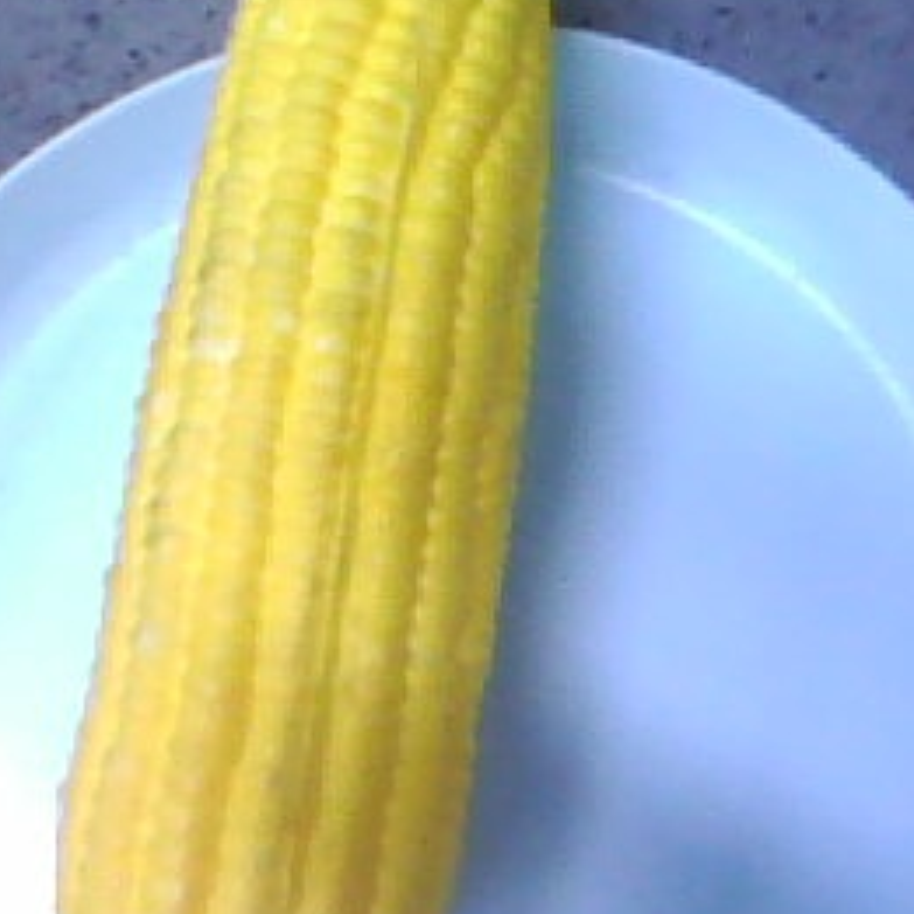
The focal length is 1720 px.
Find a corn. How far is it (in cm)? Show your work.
Location: (299, 632)
Edges: (157, 323), (522, 393)
Apparent span = sqrt((522 - 157)**2 + (393 - 323)**2) = 372 px
True span ~ 4.5 cm
Depth = focal length * true span / apparent span = 1720 * 4.5 / 372 = 20.8 cm
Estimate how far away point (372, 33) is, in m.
0.210
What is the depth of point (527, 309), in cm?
21.5
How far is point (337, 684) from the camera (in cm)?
19.8
